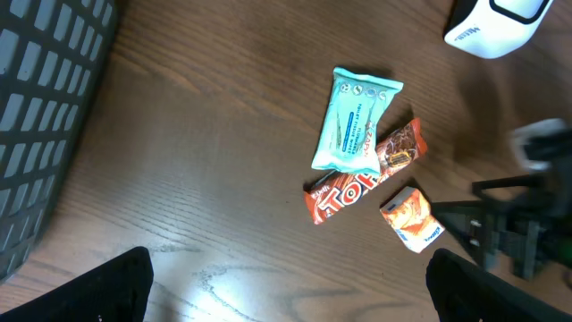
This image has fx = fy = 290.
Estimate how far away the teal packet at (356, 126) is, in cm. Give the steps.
True size ~ 12.1 cm
Edge pixels: (346, 172), (368, 75)
Apparent size = sqrt((368 - 346)**2 + (172 - 75)**2) = 99 px
Distance = focal length * true size / apparent size = 290 * 12.1 / 99 = 35.4 cm
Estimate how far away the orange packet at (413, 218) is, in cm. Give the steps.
True size ~ 7.4 cm
Edge pixels: (396, 196), (431, 242)
Apparent size = sqrt((431 - 396)**2 + (242 - 196)**2) = 58 px
Distance = focal length * true size / apparent size = 290 * 7.4 / 58 = 37.0 cm
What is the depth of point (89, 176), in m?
0.333
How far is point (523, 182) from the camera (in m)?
0.296
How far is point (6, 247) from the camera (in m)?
0.264
